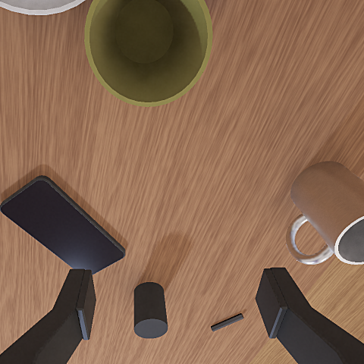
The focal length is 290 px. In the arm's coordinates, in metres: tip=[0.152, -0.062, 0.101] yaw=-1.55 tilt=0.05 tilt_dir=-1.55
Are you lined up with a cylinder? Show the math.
Cylinder: at (149, 311)
Where the gripper would land: (149, 113)
Error right in the image ≈ -0.004 m
Error up in the image ≈ -0.242 m
Image right, in the arm's axes = (cos(yaw), sin(yaw)) = (cos(-1.55), sin(-1.55)) = (0.021, -1.000)
Image up, in the arm's axes = (-sin(yaw), cos(yaw)) = (1.000, 0.021)
Move = error right × image right + error up × image up = -0.004 × (0.021, -1.000) + (-0.242) × (1.000, 0.021) = (-0.242, -0.001) m
Target = tip + move = (0.152, -0.062) + (-0.242, -0.001) = (-0.090, -0.063) m
Distance to move = √((-0.242)² + (-0.001)²) = 0.242 m
Lined up (within 0.02 m)? 0.242 ≥ 0.02, so no
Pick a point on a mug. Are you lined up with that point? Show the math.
Mug: at (336, 212)
Where the gripper would land: (149, 113)
Error right in the image ≈ 0.166 m
Error up in the image ≈ -0.074 m
Image right, in the arm's axes = (cos(yaw), sin(yaw)) = (cos(-1.55), sin(-1.55)) = (0.021, -1.000)
Image up, in the arm's axes = (-sin(yaw), cos(yaw)) = (1.000, 0.021)
Move = error right × image right + error up × image up = 0.166 × (0.021, -1.000) + (-0.074) × (1.000, 0.021) = (-0.071, -0.168) m
Target = tip + move = (0.152, -0.062) + (-0.071, -0.168) = (0.081, -0.230) m
Distance to move = √((-0.071)² + (-0.168)²) = 0.182 m
Lined up (within 0.02 m)? 0.182 ≥ 0.02, so no
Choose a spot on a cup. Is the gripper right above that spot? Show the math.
Cup: at (148, 47)
Where the gripper would land: (149, 113)
Error right in the image ≈ 0.000 m
Error up in the image ≈ 0.057 m
Image right, in the arm's axes = (cos(yaw), sin(yaw)) = (cos(-1.55), sin(-1.55)) = (0.021, -1.000)
Image up, in the arm's axes = (-sin(yaw), cos(yaw)) = (1.000, 0.021)
Move = error right × image right + error up × image up = 0.000 × (0.021, -1.000) + 0.057 × (1.000, 0.021) = (0.057, 0.001) m
Target = tip + move = (0.152, -0.062) + (0.057, 0.001) = (0.209, -0.061) m
Distance to move = √(0.057² + 0.001²) = 0.057 m
Lined up (within 0.02 m)? 0.057 ≥ 0.02, so no
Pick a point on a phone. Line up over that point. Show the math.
Phone: at (61, 225)
Where the gripper would land: (149, 113)
Error right in the image ≈ -0.103 m
Error up in the image ≈ -0.127 m
Image right, in the arm's axes = (cos(yaw), sin(yaw)) = (cos(-1.55), sin(-1.55)) = (0.021, -1.000)
Image up, in the arm's axes = (-sin(yaw), cos(yaw)) = (1.000, 0.021)
Move = error right × image right + error up × image up = -0.103 × (0.021, -1.000) + (-0.127) × (1.000, 0.021) = (-0.129, 0.100) m
Target = tip + move = (0.152, -0.062) + (-0.129, 0.100) = (0.023, 0.038) m
Distance to move = √((-0.129)² + 0.100²) = 0.163 m
Lined up before the move (within 0.02 m)? 0.163 ≥ 0.02, so no
